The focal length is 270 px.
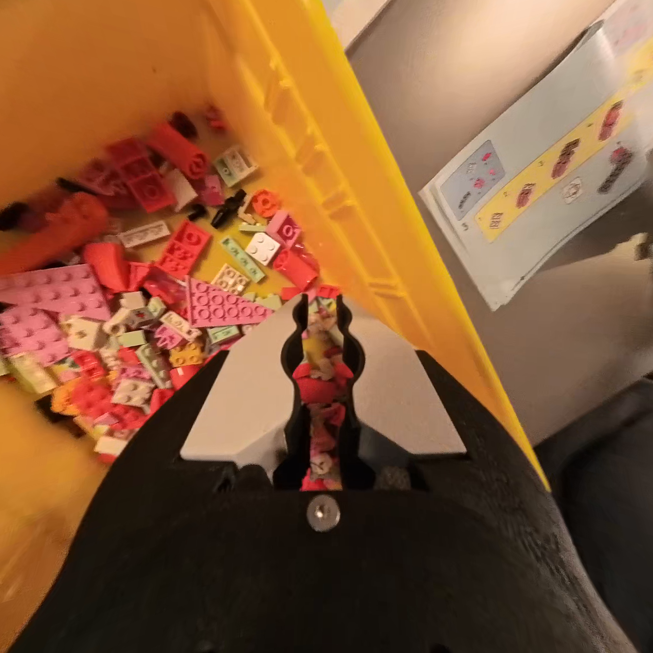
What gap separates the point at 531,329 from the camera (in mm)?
261

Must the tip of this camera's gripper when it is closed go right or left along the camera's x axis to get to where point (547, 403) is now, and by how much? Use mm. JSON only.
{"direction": "right", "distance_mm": 231}

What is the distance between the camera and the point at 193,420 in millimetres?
71

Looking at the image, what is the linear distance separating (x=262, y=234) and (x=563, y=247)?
27.3 cm

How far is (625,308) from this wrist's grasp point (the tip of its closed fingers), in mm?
351

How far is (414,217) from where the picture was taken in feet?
0.312

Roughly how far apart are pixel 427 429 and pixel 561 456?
441 millimetres

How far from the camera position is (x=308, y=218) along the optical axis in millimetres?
157

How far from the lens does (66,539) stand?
5.10 inches

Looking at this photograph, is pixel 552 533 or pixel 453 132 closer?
pixel 552 533

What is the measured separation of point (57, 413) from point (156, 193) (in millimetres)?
136

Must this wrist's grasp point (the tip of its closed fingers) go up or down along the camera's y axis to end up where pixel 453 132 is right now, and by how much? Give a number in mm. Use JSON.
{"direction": "up", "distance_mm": 128}

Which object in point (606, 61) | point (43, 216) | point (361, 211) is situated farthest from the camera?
point (606, 61)

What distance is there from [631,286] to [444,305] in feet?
1.086

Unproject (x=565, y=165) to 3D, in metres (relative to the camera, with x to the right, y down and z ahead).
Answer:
(0.193, -0.130, 0.221)

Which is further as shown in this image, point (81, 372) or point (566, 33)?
point (566, 33)

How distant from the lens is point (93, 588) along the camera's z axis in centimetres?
4.4

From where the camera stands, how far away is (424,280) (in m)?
0.112

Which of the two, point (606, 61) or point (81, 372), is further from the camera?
point (606, 61)

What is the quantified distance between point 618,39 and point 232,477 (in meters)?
0.410

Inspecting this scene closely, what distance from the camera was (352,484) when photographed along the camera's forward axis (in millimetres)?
219

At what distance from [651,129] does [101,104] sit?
17.00 inches

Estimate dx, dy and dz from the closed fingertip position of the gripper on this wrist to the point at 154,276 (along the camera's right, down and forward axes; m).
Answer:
(-0.098, -0.013, 0.004)

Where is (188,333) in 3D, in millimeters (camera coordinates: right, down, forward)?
(-81, 4, 161)

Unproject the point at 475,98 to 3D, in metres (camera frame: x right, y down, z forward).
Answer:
(0.110, -0.168, 0.202)

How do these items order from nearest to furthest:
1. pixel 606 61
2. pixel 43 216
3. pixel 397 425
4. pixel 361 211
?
1. pixel 397 425
2. pixel 361 211
3. pixel 43 216
4. pixel 606 61

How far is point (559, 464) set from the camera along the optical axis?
1.194 feet
